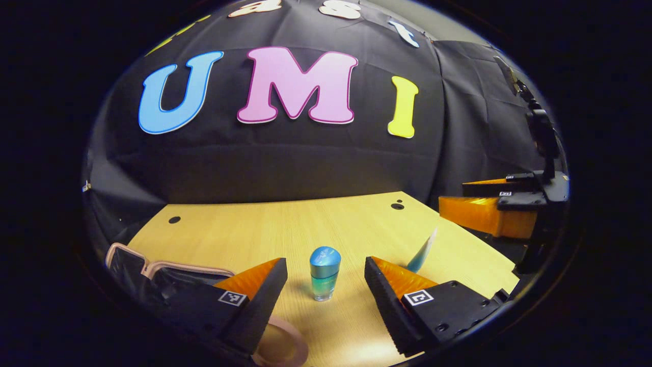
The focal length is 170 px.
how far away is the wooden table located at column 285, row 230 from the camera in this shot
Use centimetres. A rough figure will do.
The wooden table located at column 285, row 230 sits about 44 centimetres away.
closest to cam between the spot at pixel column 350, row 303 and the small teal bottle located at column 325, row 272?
Going with the small teal bottle located at column 325, row 272.
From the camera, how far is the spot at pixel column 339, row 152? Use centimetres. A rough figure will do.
About 56 centimetres.
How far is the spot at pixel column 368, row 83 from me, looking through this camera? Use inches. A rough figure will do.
About 18 inches.
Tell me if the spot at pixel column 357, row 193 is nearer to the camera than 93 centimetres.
yes
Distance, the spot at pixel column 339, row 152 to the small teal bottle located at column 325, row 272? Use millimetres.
My estimate is 458 millimetres.
